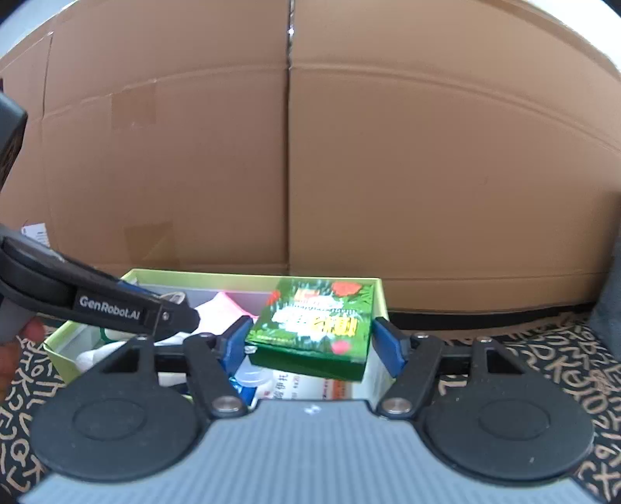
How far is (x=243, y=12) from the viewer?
0.214 m

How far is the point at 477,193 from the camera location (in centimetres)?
28.3

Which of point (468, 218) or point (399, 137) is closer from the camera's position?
point (399, 137)

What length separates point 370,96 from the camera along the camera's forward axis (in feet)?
0.813

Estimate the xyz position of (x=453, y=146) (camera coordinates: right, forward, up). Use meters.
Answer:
(0.152, 0.265, 0.109)

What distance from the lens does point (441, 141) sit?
0.263 meters

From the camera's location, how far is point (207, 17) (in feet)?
0.692

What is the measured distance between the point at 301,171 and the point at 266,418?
247 mm

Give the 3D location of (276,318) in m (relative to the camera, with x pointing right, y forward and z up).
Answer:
(-0.015, 0.119, -0.029)

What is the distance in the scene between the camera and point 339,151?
0.266m

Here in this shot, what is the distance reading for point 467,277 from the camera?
320mm

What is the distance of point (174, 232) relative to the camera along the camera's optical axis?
0.954ft

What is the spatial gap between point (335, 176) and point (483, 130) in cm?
17.9

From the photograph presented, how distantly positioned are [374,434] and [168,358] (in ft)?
0.211

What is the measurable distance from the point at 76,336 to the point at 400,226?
336 mm

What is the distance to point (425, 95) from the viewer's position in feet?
0.809

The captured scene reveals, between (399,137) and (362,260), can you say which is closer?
(399,137)

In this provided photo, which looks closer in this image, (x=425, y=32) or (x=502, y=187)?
(x=425, y=32)

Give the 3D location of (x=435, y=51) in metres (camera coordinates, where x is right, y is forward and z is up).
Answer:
(0.131, 0.229, 0.208)

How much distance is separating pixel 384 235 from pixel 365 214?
31 millimetres

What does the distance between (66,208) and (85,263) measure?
0.079 m
